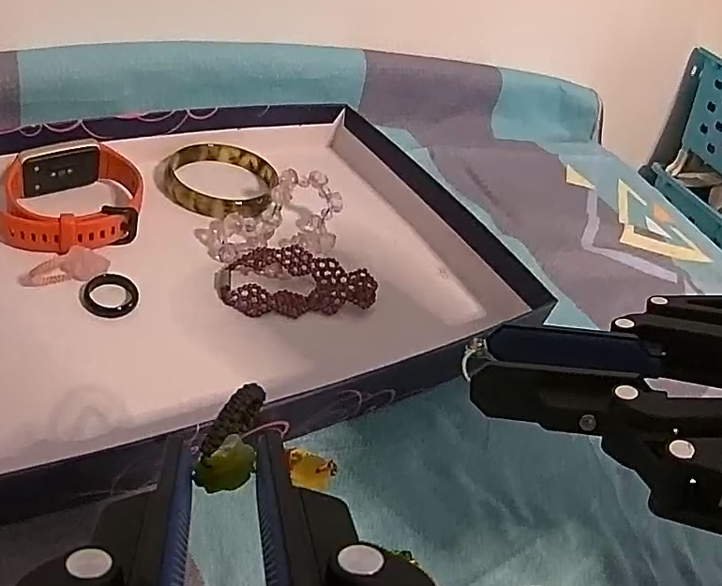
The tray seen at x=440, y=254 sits 31.5 centimetres from the camera.
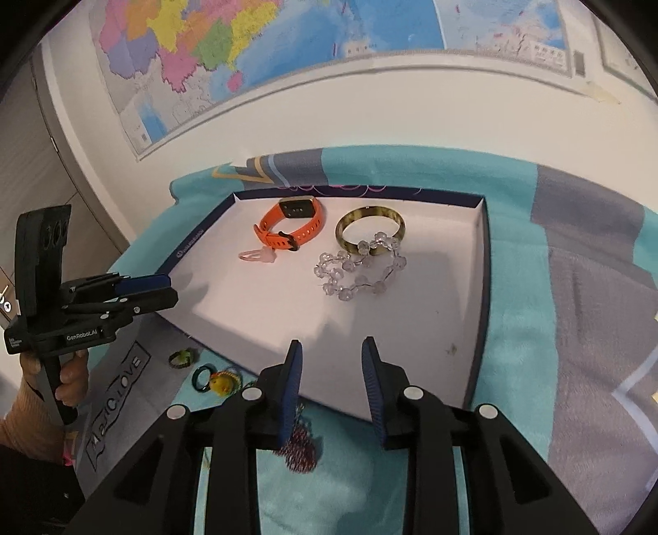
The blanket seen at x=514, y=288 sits 14.7 centimetres from the camera.
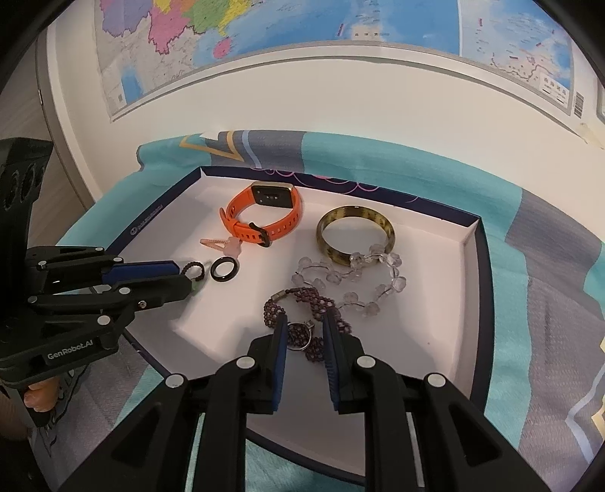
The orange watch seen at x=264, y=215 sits 20.8 centimetres from the camera.
